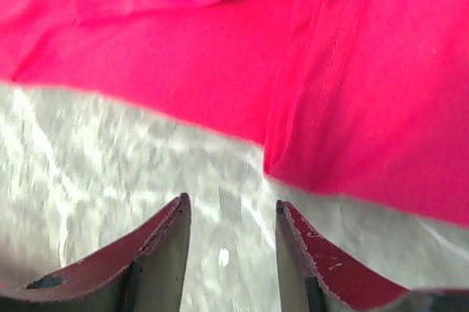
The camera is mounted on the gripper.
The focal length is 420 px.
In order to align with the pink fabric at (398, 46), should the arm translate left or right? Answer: right
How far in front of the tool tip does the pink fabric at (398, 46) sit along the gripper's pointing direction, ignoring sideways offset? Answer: ~90 mm
